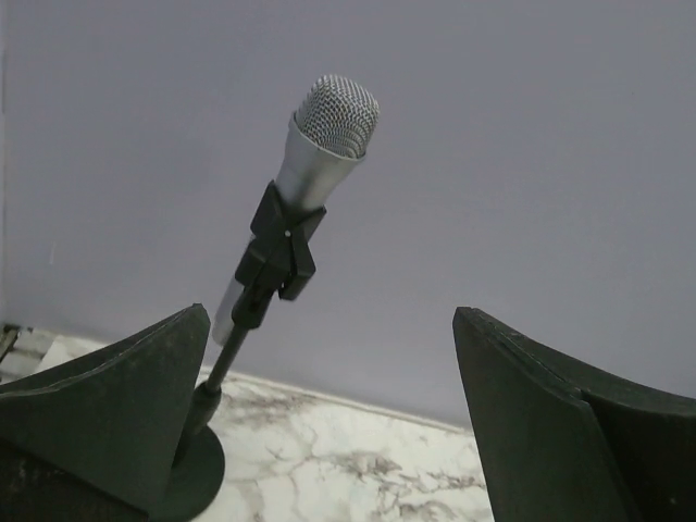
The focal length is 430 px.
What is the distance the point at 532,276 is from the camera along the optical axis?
0.47 m

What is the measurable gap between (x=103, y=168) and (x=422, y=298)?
337 mm

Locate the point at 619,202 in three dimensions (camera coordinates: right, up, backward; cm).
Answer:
(26.1, 6.2, -41.0)

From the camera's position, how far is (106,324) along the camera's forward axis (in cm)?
47.6

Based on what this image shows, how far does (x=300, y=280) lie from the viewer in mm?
246

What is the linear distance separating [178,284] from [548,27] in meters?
0.40

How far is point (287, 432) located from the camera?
1.690 feet

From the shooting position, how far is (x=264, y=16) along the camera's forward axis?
0.958 feet

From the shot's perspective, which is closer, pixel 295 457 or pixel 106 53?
pixel 106 53

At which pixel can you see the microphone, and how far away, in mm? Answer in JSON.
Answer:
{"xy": [318, 147], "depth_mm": 234}

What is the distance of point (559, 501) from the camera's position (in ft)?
0.26

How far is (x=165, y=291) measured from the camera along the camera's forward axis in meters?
0.45

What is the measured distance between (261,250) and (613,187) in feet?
1.12

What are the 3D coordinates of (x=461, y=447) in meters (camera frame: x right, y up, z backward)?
(0.165, -0.270, -0.632)

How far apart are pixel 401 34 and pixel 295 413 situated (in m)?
0.44

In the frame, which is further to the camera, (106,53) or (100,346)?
(100,346)

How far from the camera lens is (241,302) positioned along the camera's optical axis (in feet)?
0.89

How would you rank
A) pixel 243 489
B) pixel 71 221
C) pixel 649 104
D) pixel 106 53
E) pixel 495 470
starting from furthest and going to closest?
1. pixel 243 489
2. pixel 71 221
3. pixel 649 104
4. pixel 106 53
5. pixel 495 470
